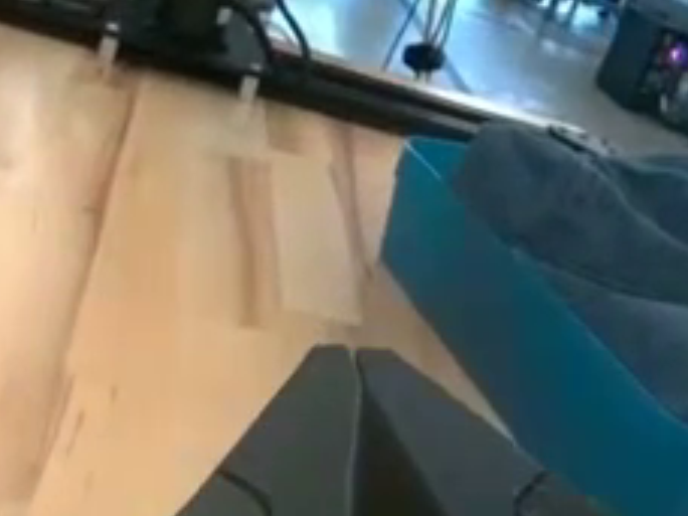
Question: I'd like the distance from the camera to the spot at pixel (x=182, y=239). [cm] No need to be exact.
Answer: approximately 50 centimeters

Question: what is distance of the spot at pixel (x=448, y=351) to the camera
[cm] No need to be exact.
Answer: approximately 49 centimeters

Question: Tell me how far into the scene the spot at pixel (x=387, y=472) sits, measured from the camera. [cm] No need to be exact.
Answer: approximately 8 centimeters

